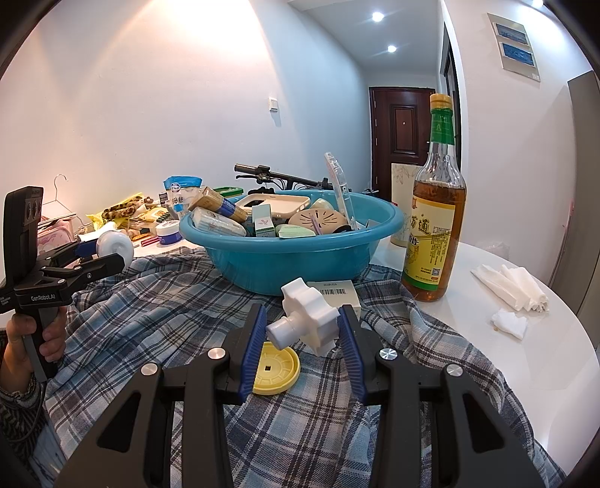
| range to the point at (336, 193) | 29.8 cm |
| distance camera to the point at (219, 303) | 29.6 cm |
| the point at (262, 148) vs the point at (197, 400) nearer camera | the point at (197, 400) |
